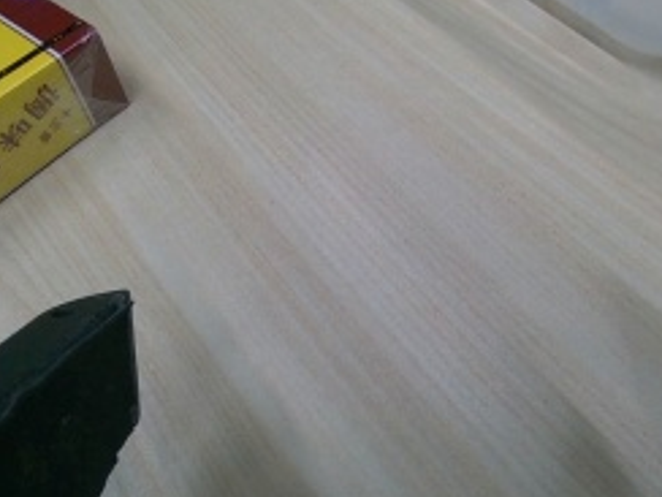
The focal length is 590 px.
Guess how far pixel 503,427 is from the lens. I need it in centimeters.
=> around 11.2 cm
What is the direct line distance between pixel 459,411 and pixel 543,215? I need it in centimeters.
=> around 5.2 cm
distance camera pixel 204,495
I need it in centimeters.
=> around 10.8 cm
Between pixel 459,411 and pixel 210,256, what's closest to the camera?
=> pixel 459,411
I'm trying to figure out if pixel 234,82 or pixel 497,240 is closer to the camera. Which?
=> pixel 497,240
